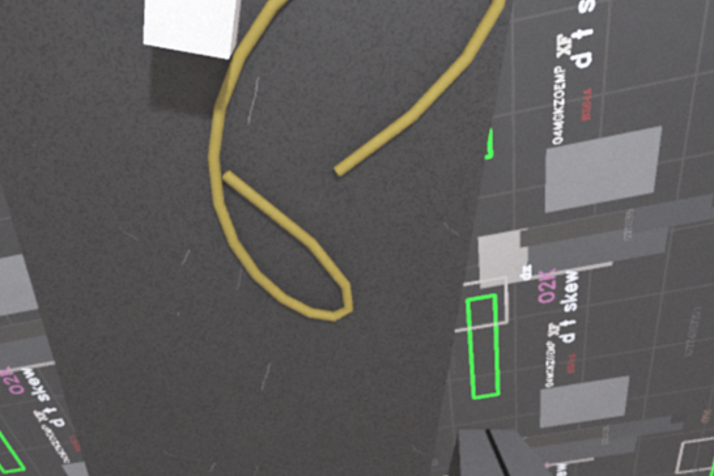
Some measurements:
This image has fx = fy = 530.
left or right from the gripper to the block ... Left
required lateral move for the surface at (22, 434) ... Left
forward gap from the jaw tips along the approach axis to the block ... 0.140 meters
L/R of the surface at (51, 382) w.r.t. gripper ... Left
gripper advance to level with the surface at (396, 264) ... 0.165 meters
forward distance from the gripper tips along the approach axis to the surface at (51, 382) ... 0.158 meters
